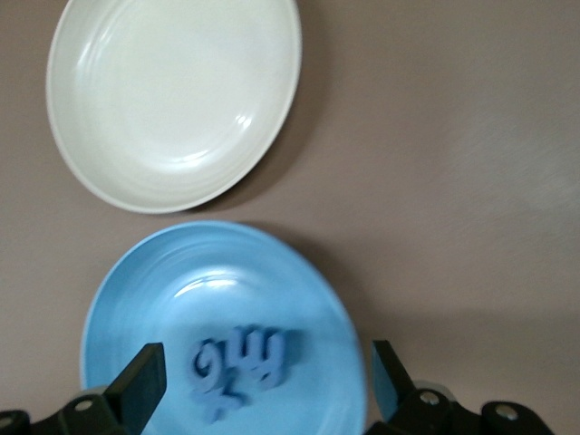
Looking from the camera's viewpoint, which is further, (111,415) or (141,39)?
(141,39)

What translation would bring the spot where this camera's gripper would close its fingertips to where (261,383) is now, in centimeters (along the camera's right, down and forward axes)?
(-0.9, 4.6, 6.1)

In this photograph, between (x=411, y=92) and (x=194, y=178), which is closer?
(x=411, y=92)

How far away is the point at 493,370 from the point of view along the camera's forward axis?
198 millimetres

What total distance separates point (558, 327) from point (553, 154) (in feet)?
0.313

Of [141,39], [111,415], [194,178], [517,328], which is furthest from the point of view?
[141,39]

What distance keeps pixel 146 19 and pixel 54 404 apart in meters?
0.320

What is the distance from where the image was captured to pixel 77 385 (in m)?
0.282

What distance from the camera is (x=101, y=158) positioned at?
266 millimetres

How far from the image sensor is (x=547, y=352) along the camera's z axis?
191mm

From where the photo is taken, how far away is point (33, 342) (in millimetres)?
295

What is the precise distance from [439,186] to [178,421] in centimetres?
23.9

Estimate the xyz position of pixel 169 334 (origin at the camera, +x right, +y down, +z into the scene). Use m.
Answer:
(-0.089, 0.084, 0.254)

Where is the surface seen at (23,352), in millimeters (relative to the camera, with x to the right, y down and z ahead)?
(-231, 114, 298)

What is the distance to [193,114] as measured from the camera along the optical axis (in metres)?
0.255

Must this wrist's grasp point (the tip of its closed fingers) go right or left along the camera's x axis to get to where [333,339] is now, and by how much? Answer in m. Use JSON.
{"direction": "right", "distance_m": 0.036}

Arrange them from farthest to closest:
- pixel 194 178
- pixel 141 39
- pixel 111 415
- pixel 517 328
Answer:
pixel 141 39, pixel 194 178, pixel 517 328, pixel 111 415

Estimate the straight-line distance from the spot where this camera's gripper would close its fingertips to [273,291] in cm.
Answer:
6.8

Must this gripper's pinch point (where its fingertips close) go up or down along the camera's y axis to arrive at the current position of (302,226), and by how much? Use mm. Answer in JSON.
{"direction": "up", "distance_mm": 55}

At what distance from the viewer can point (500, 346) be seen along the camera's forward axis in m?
0.198

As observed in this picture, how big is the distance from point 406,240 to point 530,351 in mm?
90

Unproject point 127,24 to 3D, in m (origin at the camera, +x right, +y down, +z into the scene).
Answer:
(-0.130, -0.153, 0.274)

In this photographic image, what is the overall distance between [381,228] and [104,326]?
20.8 centimetres

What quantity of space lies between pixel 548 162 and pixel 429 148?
2.51 inches

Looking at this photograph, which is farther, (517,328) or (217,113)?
(217,113)

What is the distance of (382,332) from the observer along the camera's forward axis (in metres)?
0.216

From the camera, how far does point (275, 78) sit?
0.234 m
